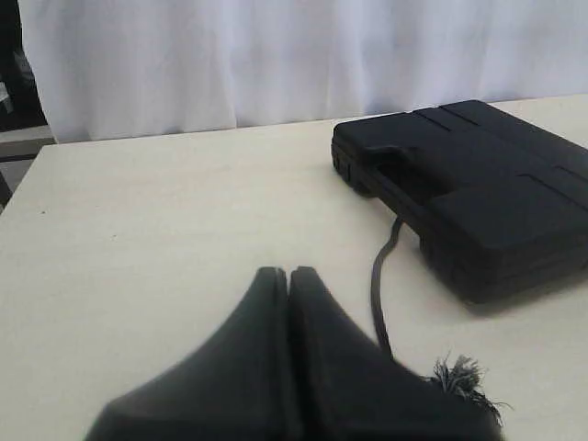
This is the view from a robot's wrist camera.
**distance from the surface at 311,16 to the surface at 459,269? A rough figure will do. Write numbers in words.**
four hundred twenty-one millimetres

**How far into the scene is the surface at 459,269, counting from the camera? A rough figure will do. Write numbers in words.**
three hundred thirty-five millimetres

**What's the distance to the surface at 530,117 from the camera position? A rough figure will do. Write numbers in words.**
six hundred eighty millimetres

